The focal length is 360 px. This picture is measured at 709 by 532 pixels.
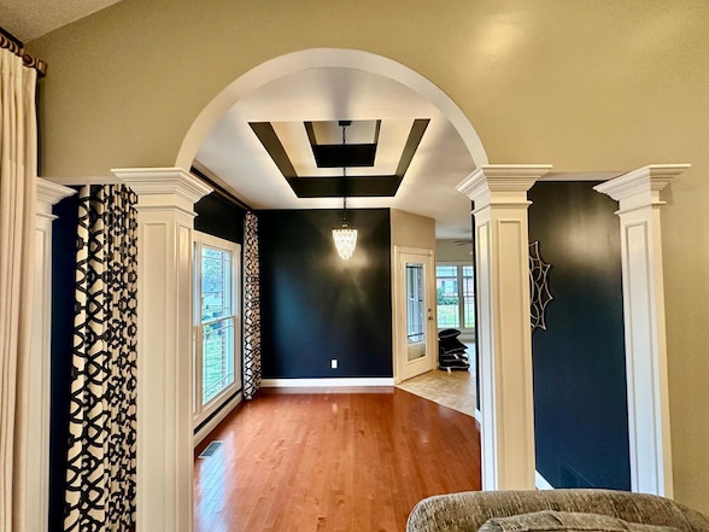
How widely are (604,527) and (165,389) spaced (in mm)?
1569

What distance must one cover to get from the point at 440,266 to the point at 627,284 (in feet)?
29.0

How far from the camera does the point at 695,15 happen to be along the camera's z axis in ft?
5.35

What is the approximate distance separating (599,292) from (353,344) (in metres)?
3.97

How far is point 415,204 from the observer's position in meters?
5.52

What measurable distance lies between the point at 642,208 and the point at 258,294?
4728mm

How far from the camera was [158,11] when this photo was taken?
165cm

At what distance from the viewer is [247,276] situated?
509cm

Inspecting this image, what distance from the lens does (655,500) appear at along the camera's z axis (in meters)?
1.00

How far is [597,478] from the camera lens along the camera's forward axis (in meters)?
2.02

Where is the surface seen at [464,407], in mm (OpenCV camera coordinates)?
(1409, 1807, 4578)

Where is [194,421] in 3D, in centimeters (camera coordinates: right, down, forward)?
(-159, 155, 352)

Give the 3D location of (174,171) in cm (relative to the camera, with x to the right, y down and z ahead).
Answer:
(-77, -40, 153)

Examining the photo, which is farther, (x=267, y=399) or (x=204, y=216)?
(x=267, y=399)

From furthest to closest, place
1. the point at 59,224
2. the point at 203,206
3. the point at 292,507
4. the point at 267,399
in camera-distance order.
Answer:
the point at 267,399
the point at 203,206
the point at 292,507
the point at 59,224

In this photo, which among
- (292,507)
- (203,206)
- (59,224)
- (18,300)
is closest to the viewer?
(18,300)

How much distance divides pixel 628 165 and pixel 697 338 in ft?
2.61

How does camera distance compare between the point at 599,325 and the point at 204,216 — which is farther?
the point at 204,216

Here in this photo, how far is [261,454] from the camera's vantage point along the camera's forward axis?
3.28m

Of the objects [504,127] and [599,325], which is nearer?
[504,127]

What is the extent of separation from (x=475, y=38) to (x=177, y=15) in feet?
4.41

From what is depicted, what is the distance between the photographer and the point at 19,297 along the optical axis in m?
1.41

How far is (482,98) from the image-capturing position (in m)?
1.61
